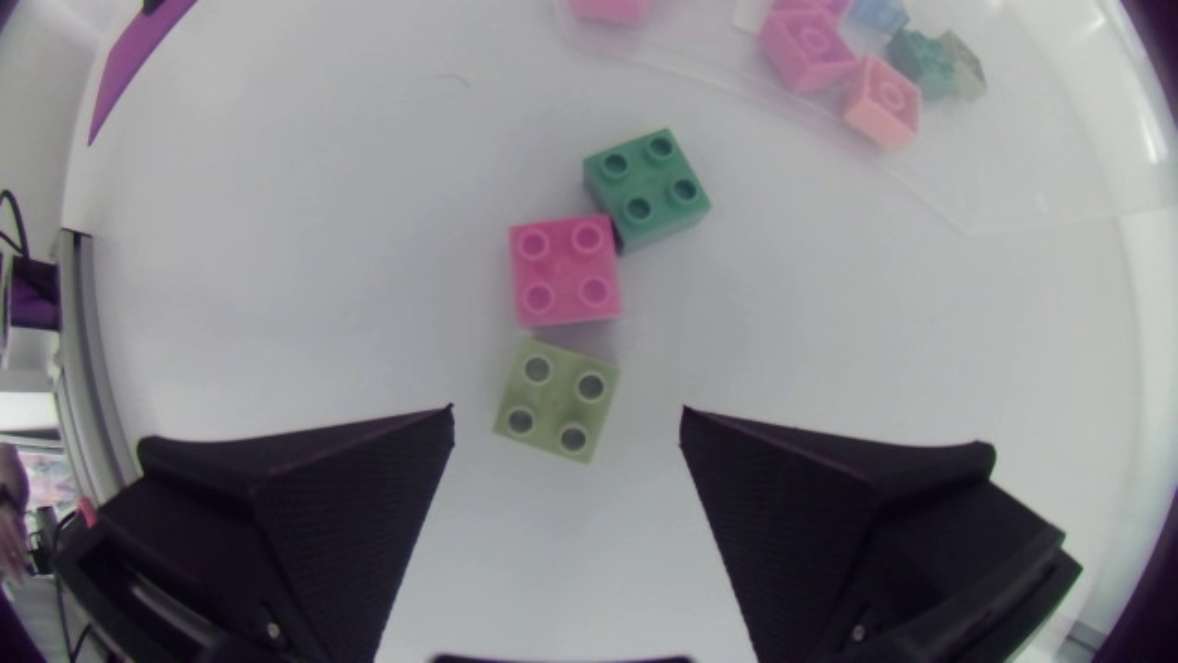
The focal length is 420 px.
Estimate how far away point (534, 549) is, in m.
0.13
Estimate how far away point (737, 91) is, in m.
0.15
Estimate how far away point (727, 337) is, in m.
0.14
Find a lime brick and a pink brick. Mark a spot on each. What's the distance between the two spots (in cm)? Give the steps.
Lime brick: pixel (558, 398), depth ≈ 12.1 cm
Pink brick: pixel (565, 271), depth ≈ 12.3 cm
Offset across the image ≈ 3.7 cm
Depth offset = 12.3 − 12.1 = 0.2 cm
Straight-line distance = √(offset across the image² + depth offset²) = √(3.7² + 0.2²) = 3.7 cm
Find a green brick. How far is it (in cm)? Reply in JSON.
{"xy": [648, 188], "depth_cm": 12.6}
